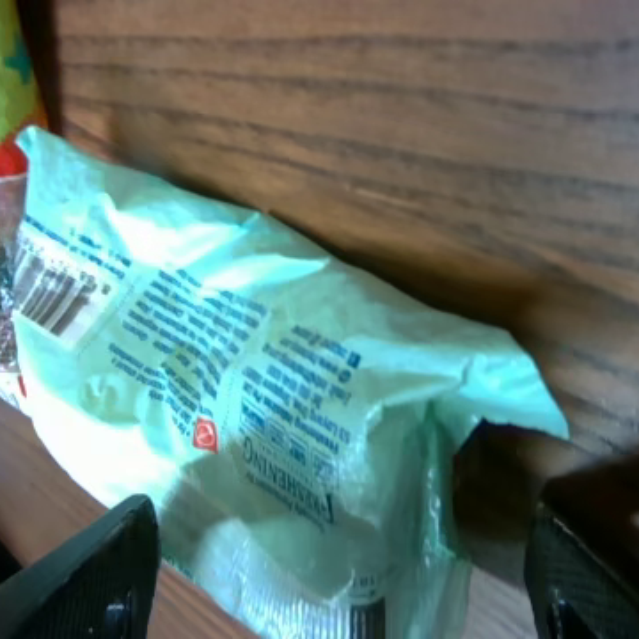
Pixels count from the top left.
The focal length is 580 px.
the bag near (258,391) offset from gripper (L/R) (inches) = 0.5 left
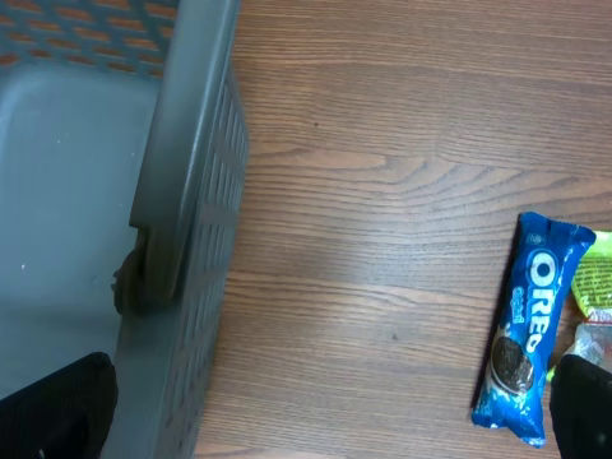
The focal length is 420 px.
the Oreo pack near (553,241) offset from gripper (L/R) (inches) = 7.9 right
